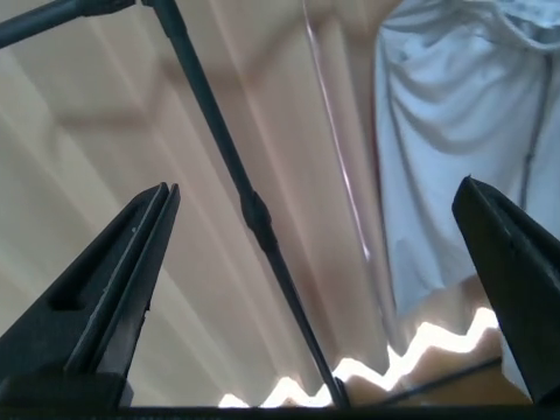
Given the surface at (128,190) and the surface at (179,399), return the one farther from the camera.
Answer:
surface at (179,399)
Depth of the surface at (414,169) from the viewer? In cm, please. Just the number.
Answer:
69
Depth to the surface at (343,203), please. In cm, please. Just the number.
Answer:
77
